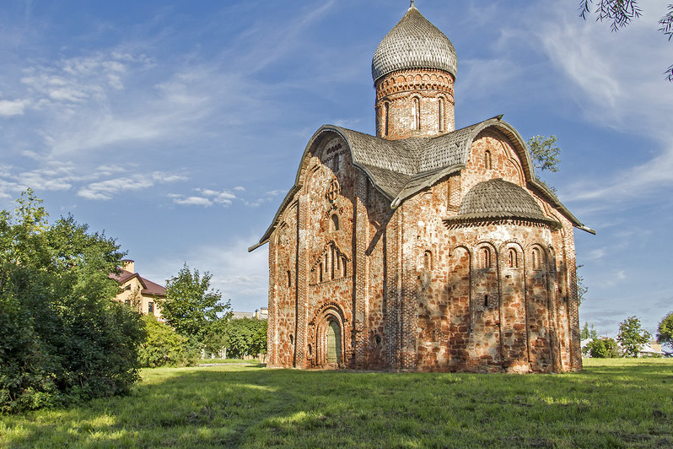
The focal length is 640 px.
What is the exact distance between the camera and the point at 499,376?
2014cm

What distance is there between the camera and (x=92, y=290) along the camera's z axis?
14.1 meters

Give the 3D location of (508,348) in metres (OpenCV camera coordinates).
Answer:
(6.06, 4.37, 23.61)

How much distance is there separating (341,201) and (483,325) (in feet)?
25.0

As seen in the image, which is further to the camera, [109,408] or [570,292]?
[570,292]

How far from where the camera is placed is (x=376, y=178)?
2511 centimetres

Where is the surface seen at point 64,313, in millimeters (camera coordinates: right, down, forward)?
(-5743, 1884, 13149)

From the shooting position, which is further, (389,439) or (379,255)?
(379,255)

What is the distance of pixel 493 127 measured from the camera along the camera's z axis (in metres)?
27.4

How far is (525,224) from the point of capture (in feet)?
79.8

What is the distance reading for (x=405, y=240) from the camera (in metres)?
24.0

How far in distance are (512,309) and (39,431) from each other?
59.0ft

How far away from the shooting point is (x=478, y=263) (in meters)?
24.4

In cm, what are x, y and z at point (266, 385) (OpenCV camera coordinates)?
(-197, 443, 1787)

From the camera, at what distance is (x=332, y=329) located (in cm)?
2707

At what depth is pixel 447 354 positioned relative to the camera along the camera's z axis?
23.8 m

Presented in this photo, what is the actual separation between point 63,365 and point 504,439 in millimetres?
8374

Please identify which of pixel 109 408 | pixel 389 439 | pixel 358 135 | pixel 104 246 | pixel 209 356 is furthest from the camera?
pixel 209 356

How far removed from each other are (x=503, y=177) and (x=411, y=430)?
19715mm

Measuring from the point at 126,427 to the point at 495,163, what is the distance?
69.0 ft

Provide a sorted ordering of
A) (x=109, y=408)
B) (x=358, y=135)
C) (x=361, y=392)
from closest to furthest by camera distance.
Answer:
1. (x=109, y=408)
2. (x=361, y=392)
3. (x=358, y=135)

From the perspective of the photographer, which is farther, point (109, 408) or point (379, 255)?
point (379, 255)

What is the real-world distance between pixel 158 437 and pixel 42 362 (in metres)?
3.82
